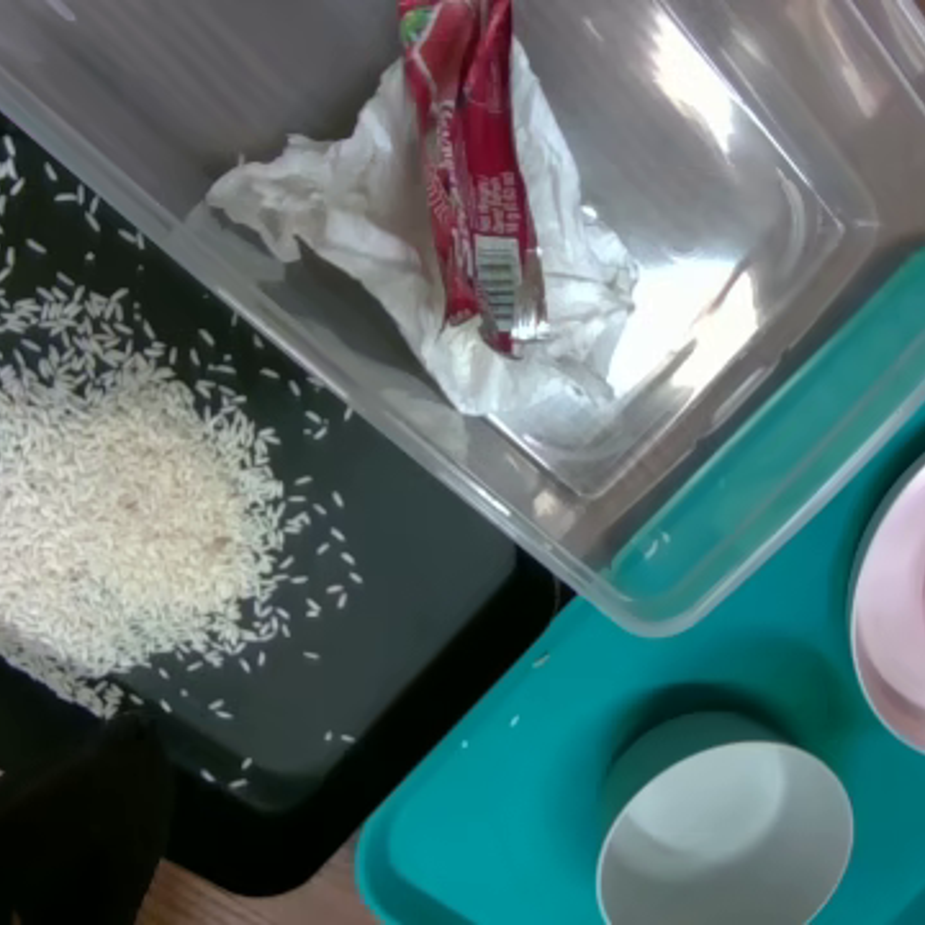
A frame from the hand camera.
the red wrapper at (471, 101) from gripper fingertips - 9.1 in
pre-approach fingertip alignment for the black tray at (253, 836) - 5.4 in left, 9.0 in down
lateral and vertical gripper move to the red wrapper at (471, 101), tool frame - 1.3 in left, 2.3 in up
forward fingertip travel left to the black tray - 7.1 in
